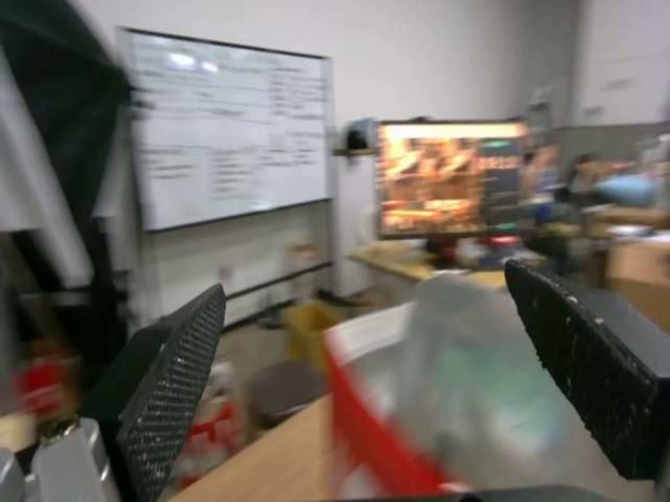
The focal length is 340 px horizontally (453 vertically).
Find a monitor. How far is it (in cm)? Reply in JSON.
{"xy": [447, 175], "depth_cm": 133.3}
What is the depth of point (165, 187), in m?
2.044
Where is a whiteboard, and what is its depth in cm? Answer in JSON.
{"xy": [229, 127], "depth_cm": 226.6}
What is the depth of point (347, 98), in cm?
303.1
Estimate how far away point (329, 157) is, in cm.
289.8
